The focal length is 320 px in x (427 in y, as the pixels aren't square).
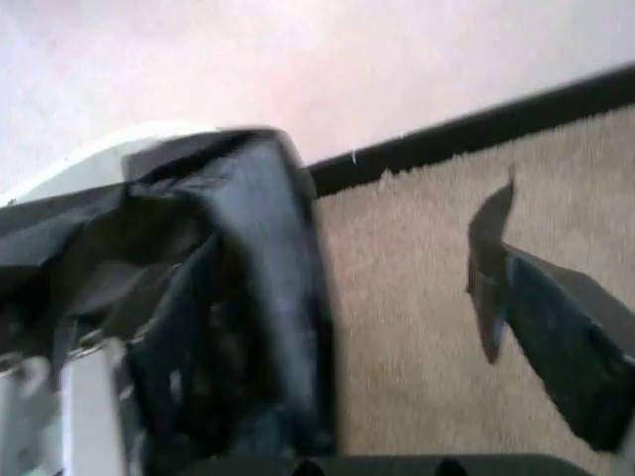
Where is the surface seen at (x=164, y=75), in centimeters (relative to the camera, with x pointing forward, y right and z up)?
(44.4, -20.9, 17.3)

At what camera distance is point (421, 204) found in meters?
0.484

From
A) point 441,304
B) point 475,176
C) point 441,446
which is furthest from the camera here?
point 475,176

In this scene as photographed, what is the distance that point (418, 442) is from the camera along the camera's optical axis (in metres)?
0.317

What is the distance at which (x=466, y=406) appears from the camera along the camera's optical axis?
323 millimetres

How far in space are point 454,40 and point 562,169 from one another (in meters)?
0.205

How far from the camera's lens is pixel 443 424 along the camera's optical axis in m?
0.319

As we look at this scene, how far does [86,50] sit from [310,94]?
302mm

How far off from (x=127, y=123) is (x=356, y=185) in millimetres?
365

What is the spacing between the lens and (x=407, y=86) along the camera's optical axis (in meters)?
0.454

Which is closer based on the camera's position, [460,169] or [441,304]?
[441,304]

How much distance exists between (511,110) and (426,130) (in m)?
0.124

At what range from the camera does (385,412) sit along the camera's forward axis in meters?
0.343

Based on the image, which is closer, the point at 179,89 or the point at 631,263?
the point at 631,263

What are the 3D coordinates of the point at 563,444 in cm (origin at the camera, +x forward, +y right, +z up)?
(28.5, 22.3, -13.7)

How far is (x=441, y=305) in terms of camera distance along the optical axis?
391 millimetres

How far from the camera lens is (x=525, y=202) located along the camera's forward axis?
1.426 ft

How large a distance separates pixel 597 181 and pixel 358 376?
370 millimetres

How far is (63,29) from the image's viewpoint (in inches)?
16.13

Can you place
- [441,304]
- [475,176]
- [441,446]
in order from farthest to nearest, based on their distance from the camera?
[475,176]
[441,304]
[441,446]

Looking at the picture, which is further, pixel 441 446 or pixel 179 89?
pixel 179 89

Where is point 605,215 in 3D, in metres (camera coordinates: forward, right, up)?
(0.390, 0.358, 0.024)

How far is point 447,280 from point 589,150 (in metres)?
0.259
